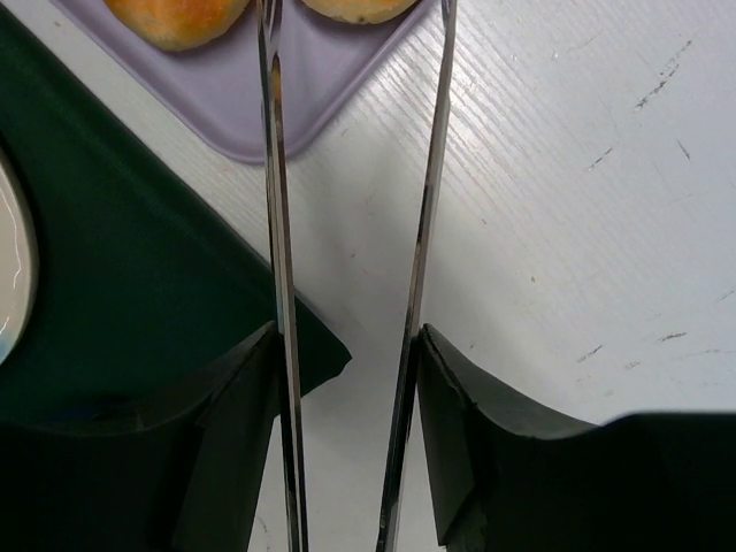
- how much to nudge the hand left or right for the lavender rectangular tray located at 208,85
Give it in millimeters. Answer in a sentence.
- The arm's lateral step to align the jaws with the lavender rectangular tray located at 208,85 is 69 mm to the left.
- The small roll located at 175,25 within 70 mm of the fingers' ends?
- No
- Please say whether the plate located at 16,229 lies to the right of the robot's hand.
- No
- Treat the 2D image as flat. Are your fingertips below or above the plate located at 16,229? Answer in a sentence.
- The fingertips appear below the plate located at 16,229 in the 2D image.
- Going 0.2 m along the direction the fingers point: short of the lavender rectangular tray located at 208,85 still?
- No
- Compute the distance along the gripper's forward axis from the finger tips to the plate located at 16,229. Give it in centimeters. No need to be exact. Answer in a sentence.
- The gripper's remaining advance to be level with the plate located at 16,229 is 7 cm.
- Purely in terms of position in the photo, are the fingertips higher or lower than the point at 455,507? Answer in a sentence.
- In the photo, the fingertips appear higher than the point at 455,507.
